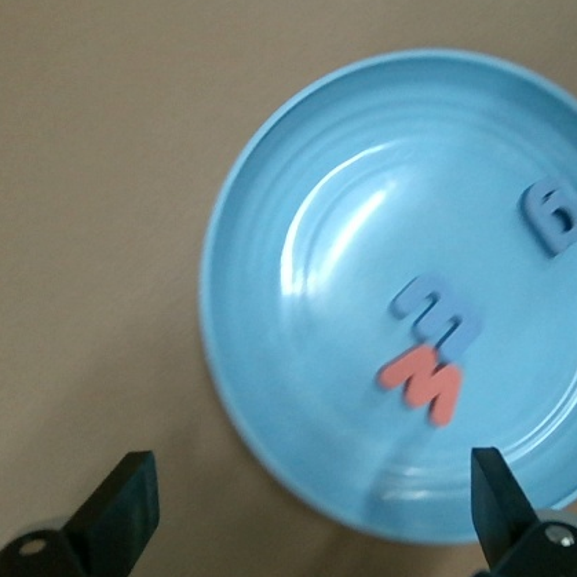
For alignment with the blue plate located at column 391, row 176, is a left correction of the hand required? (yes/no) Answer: No
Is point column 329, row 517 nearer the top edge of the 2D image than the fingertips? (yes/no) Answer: No.
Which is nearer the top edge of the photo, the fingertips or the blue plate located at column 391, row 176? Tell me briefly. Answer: The blue plate located at column 391, row 176 is closer to the top edge than the fingertips.
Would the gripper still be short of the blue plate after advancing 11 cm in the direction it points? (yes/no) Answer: No
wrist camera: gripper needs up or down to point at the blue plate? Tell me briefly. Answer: The answer is up.
